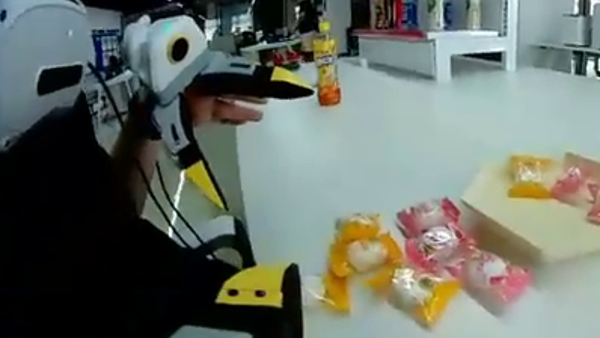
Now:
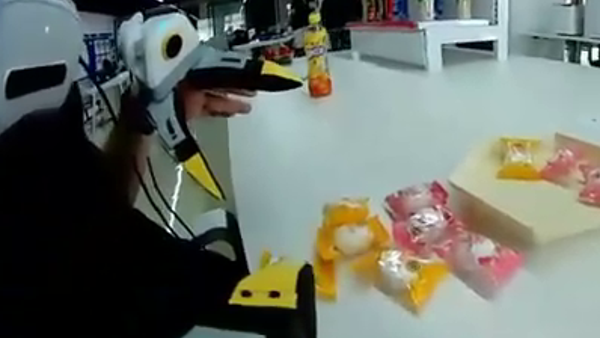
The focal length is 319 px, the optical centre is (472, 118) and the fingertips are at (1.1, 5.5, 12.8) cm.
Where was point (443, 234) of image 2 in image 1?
[455, 253]
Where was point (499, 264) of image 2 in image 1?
[510, 283]
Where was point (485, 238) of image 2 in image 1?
[496, 258]
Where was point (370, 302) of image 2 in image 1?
[382, 317]
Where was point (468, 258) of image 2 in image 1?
[479, 277]
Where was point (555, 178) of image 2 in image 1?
[564, 197]
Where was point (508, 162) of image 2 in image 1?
[519, 180]
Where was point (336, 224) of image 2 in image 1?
[349, 240]
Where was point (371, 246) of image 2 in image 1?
[384, 263]
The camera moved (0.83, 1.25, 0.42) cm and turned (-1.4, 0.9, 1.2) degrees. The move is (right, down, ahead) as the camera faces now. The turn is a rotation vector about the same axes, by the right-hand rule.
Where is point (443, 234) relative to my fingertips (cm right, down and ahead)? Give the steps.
In image 1: (455, 253)
Lens distortion: small
Without the rotation = (455, 253) rotated by (1.4, -0.9, -1.2) degrees = (453, 244)
Disparity in x = 453 - 443 = 10 px
Pixels from centre = 453 - 472 = -19 px
Depth = (focal length * move right - pixels from centre * move ahead) / disparity = (319 * 0.83 - (-19) * 0.42) / 10 = (264.77 - (-7.98)) / 10 = 272.75 / 10 = 27.3 cm
Right of the camera: about -2.5 cm
Down from the camera: about 10.4 cm
Offset = (right, down, depth) - fingertips = (-2.5, 10.4, 27.3) - (1.1, 5.5, 12.8) = (-3.6, 4.9, 14.5) cm
If I closed now, would that point be between the fingertips? no
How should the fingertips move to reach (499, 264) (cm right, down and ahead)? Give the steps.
In image 1: (510, 283)
Lens distortion: too large to triangulate
Estimated depth: about 23.6 cm
Right of the camera: about 2.2 cm
Down from the camera: about 11.7 cm
Offset = (right, down, depth) - fingertips = (2.2, 11.7, 23.6) - (1.1, 5.5, 12.8) = (1.1, 6.2, 10.8) cm
If I closed now, would that point be between the fingertips? no
